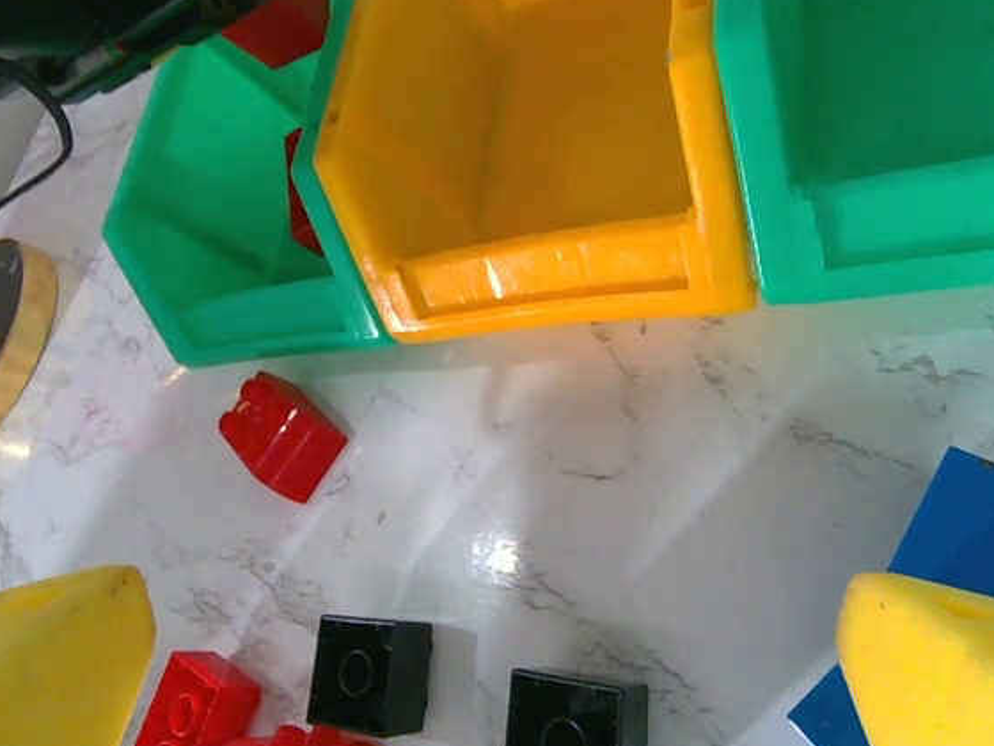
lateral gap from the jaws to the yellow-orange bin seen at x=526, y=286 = 9 mm right
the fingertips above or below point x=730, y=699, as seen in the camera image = above
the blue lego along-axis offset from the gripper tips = 40 mm
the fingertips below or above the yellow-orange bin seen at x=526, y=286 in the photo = below
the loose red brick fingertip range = 193 mm
